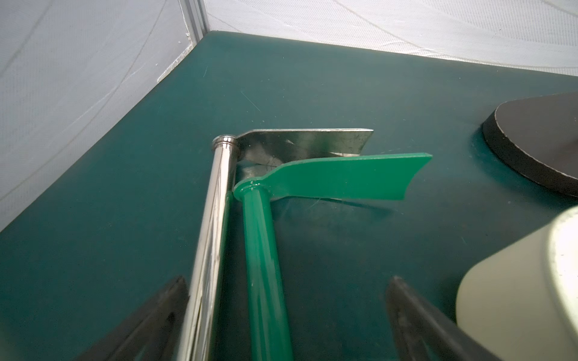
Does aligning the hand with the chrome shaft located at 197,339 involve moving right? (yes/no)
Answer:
no
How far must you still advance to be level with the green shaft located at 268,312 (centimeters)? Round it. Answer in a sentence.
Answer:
The fingertips would come level with the green shaft located at 268,312 after a forward move of 1 centimeter.
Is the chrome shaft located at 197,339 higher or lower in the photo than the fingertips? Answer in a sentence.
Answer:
In the photo, the chrome shaft located at 197,339 appears lower than the fingertips.
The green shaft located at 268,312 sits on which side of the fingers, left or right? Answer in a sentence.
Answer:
Relative to the end effector, the green shaft located at 268,312 falls on the left.
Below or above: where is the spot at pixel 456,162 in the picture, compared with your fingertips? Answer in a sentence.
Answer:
The spot at pixel 456,162 appears above the fingertips in the picture.
